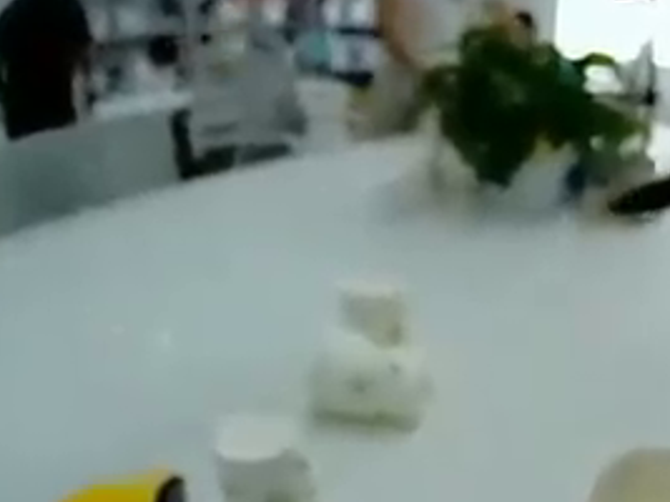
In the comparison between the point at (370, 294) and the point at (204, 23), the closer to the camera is the point at (370, 294).
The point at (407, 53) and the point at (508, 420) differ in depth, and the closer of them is the point at (508, 420).
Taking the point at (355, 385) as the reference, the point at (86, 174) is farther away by 25 inches.
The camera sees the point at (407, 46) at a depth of 60 inches.
